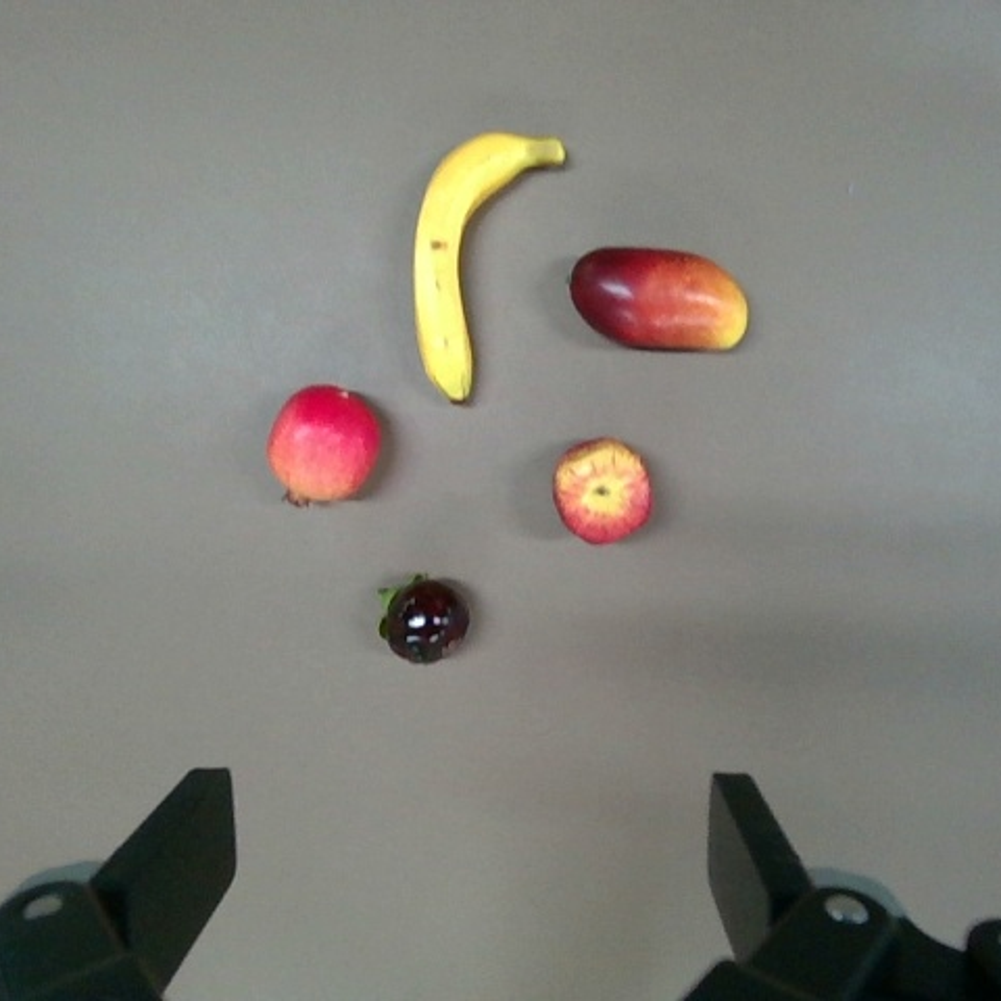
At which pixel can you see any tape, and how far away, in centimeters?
I'd need a view that shows the tape, and this one doesn't.

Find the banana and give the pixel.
(x=443, y=253)

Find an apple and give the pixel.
(x=603, y=489)

